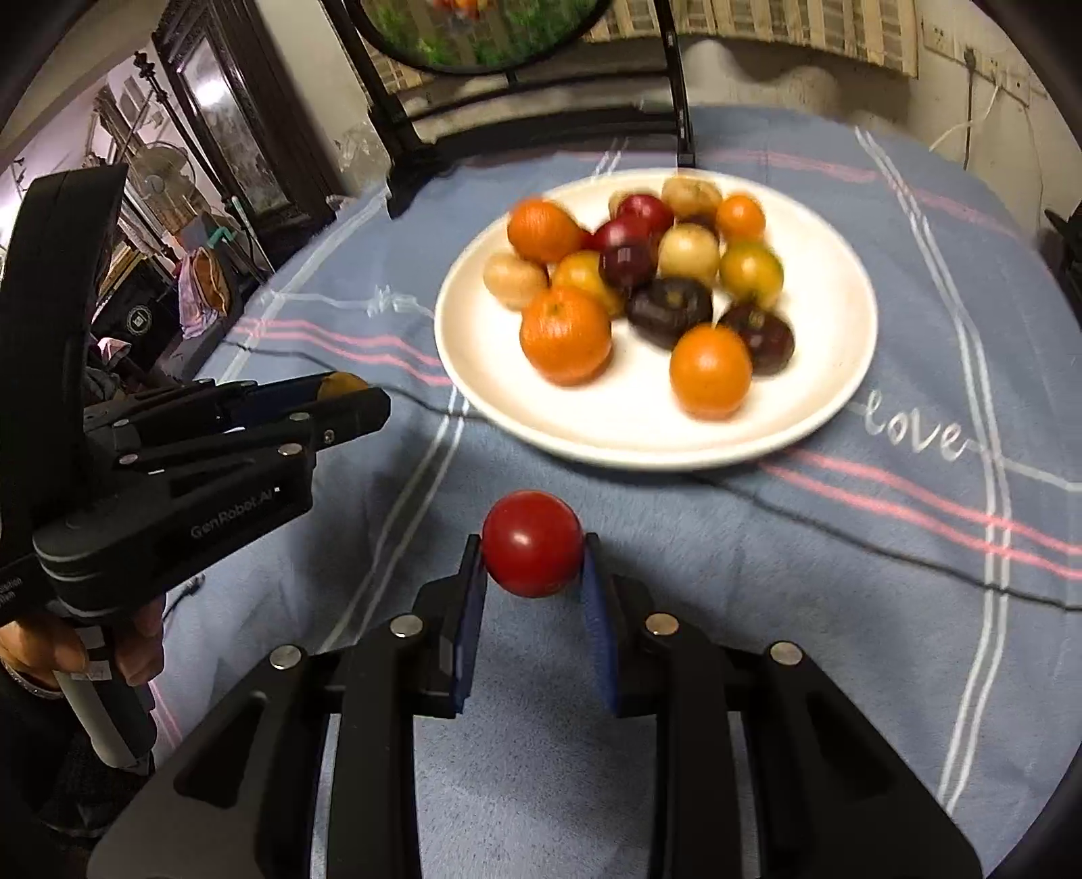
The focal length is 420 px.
the red fruit at pixel column 531, row 552 width estimate: 2.8 centimeters
